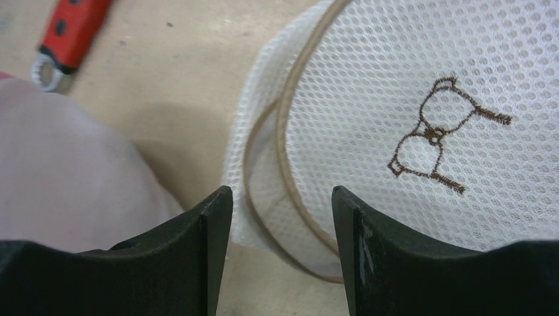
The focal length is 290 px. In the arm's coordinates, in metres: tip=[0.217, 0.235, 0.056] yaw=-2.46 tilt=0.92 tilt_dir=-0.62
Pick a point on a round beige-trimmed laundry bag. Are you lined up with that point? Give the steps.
Round beige-trimmed laundry bag: at (422, 85)
Spot straight below the gripper: (295, 187)
Offset right in the image ≈ 0.069 m
Offset up in the image ≈ 0.055 m
Image right, in the arm's axes = (cos(yaw), sin(yaw)) = (cos(-2.46), sin(-2.46)) = (-0.777, -0.630)
Image up, in the arm's axes = (-sin(yaw), cos(yaw)) = (0.630, -0.777)
Move = offset right * image right + offset up * image up = 0.069 * (-0.777, -0.630) + 0.055 * (0.630, -0.777) = (-0.019, -0.086) m
Goal = tip + move = (0.217, 0.235) + (-0.019, -0.086) = (0.198, 0.149) m
Length of the move = sqrt((-0.019)^2 + (-0.086)^2) = 0.088 m
Lined up (within 0.02 m)? 0.088 >= 0.02, so no
